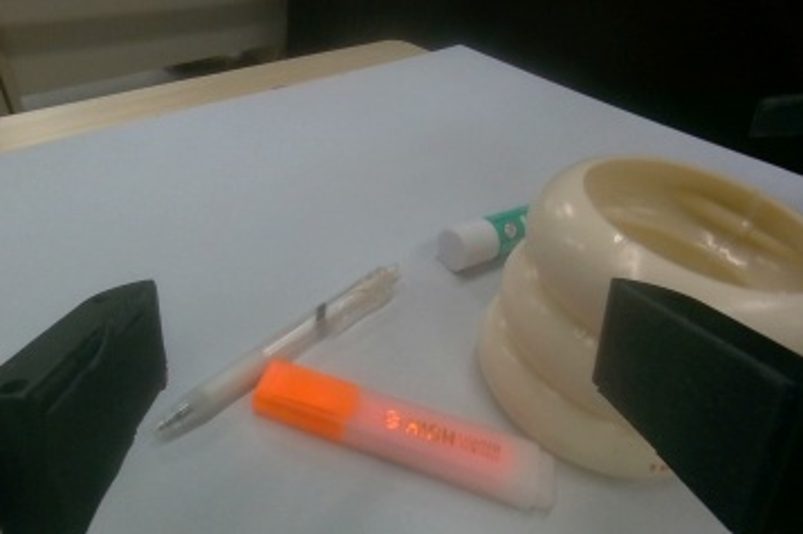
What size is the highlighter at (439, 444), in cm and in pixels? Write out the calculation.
Physical span ~ 12.0 cm
Edge pixels: (261, 380), (553, 485)
Apparent span = sqrt((553 - 261)**2 + (485 - 380)**2) = 310 px
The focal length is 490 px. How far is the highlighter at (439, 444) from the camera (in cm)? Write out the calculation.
Depth = focal length * physical span / apparent span = 490 * 12.0 / 310 = 19.0 cm
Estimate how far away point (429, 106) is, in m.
0.455
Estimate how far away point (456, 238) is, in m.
0.273
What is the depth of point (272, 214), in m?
0.309
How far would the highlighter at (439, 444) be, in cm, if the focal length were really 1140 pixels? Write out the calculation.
Depth = focal length * physical span / apparent span = 1140 * 12.0 / 310 = 44.1 cm
